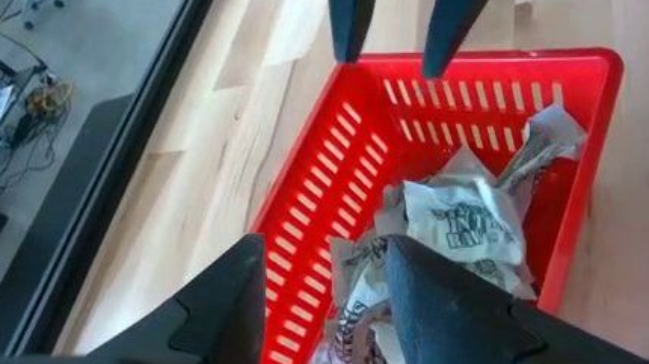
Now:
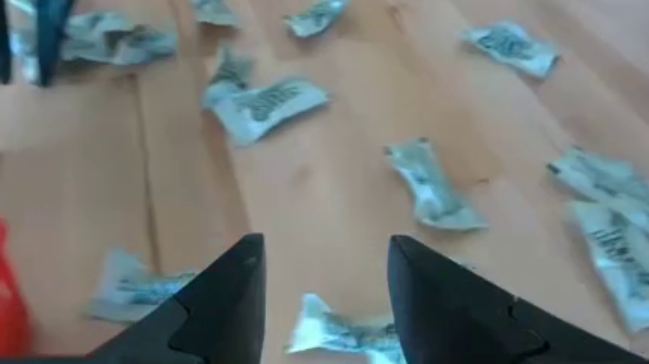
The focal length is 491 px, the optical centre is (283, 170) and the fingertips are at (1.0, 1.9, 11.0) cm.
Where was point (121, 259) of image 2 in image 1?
out of view
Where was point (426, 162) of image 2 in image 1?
out of view
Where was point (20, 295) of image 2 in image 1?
[598, 144]
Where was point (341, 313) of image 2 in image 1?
out of view
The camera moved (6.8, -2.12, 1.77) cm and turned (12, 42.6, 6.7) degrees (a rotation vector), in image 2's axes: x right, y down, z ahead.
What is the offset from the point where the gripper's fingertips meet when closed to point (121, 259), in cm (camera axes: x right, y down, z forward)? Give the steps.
Same point in image 1: out of view, so can't triangulate
Estimated depth ≈ 20.4 cm
Right of the camera = (x - centre x) × depth / focal length = (121 - 283) × 20.4 / 491 = -6.7 cm
Down from the camera = (y - centre y) × depth / focal length = (259 - 170) × 20.4 / 491 = 3.7 cm
From the fingertips = (right, down, depth) - fingertips = (-6.7, 3.7, 20.4) - (1.0, 1.9, 11.0) = (-7.7, 1.8, 9.4) cm
Would closing now pinch that exact spot? no
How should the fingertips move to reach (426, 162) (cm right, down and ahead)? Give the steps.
Same point in image 1: out of view, so can't triangulate
Estimated depth ≈ 24.0 cm
Right of the camera = (x - centre x) × depth / focal length = (426 - 283) × 24.0 / 491 = 7.0 cm
Down from the camera = (y - centre y) × depth / focal length = (162 - 170) × 24.0 / 491 = -0.4 cm
From the fingertips = (right, down, depth) - fingertips = (7.0, -0.4, 24.0) - (1.0, 1.9, 11.0) = (6.0, -2.3, 13.0) cm
Would closing now pinch that exact spot? no
